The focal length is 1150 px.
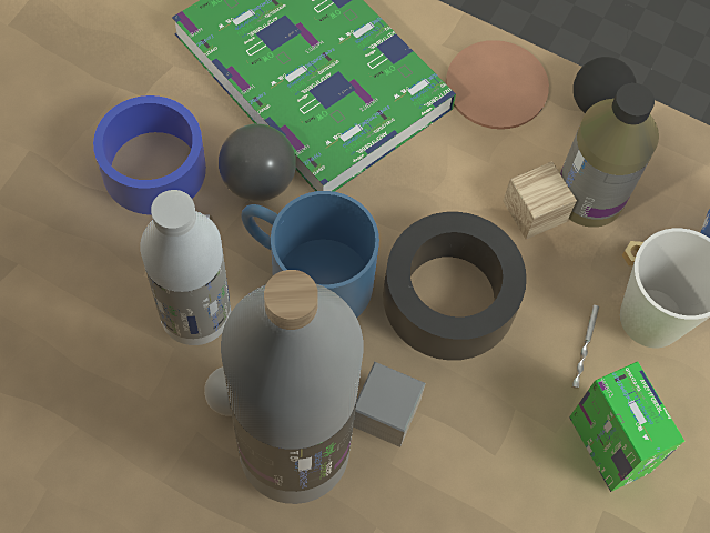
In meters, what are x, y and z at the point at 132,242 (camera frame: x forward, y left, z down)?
(0.990, 0.192, -0.021)

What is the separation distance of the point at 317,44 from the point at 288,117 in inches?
3.22

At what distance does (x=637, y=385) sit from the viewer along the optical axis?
2.808 ft

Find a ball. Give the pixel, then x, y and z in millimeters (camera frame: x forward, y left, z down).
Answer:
(256, 162), at (957, 82, -86)

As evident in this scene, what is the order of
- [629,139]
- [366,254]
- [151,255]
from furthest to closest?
[366,254]
[629,139]
[151,255]

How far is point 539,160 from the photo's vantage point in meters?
1.042

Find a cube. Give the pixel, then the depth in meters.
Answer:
(387, 403), 0.893 meters

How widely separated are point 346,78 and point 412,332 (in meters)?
0.253

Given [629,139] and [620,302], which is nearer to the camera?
[629,139]

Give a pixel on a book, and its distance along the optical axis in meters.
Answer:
(317, 78), 1.038 meters

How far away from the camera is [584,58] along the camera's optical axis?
6.655ft

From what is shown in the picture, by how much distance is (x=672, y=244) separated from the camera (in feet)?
3.047

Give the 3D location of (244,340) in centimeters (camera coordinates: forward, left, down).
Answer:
(67.9, 6.5, 4.4)

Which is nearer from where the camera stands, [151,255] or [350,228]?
[151,255]

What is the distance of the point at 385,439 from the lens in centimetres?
92.0

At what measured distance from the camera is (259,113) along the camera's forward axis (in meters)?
1.019

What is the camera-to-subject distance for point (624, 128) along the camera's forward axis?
899 millimetres

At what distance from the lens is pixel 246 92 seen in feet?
3.373

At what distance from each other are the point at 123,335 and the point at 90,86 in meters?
0.250

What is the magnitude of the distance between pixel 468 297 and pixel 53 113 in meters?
0.409
